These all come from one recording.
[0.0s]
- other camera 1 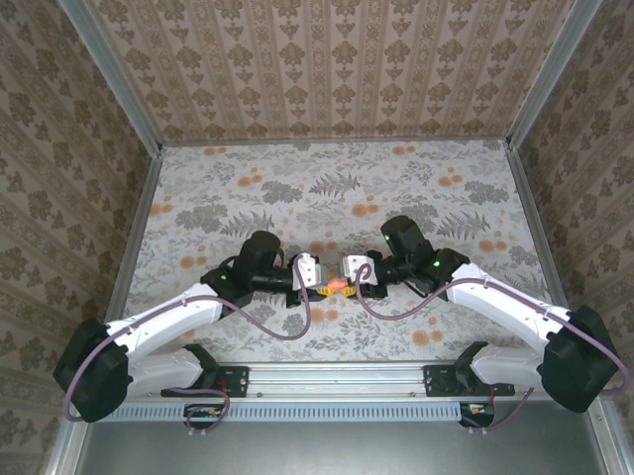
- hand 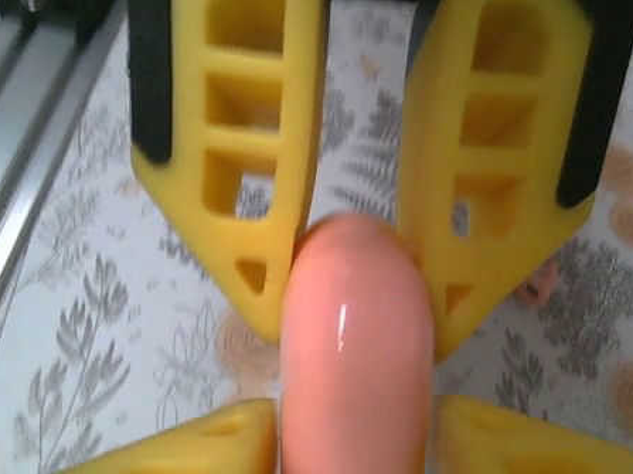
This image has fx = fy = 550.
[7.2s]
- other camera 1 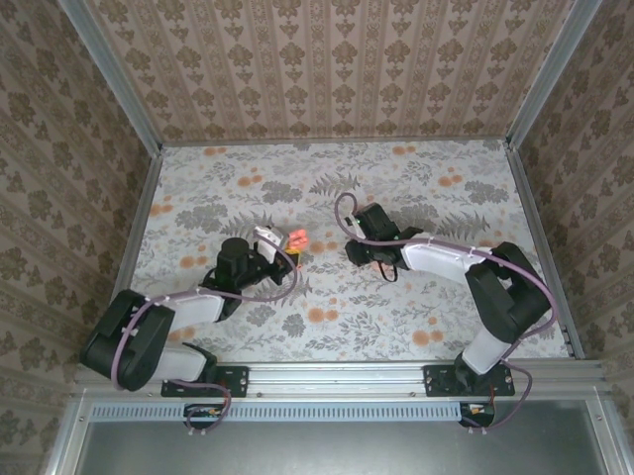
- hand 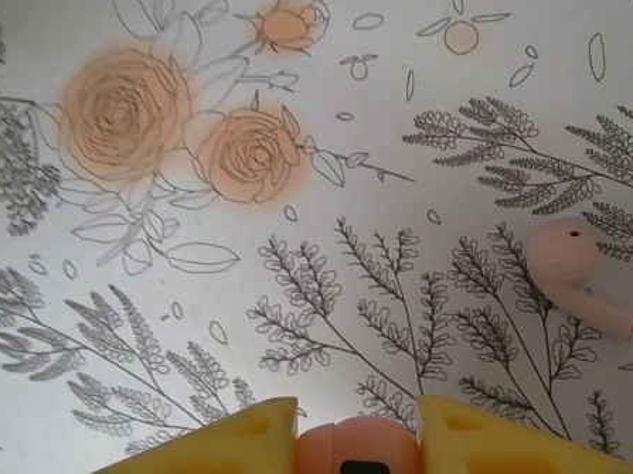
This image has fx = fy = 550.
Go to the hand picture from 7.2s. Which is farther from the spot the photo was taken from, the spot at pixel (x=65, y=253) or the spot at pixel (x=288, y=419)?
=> the spot at pixel (x=65, y=253)
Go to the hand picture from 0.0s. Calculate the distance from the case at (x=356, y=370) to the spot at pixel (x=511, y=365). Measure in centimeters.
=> 22.3 cm
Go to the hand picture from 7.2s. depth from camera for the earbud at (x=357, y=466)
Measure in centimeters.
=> 8.3 cm
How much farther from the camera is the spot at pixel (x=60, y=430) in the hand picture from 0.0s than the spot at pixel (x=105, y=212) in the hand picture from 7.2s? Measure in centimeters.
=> 6.9 cm
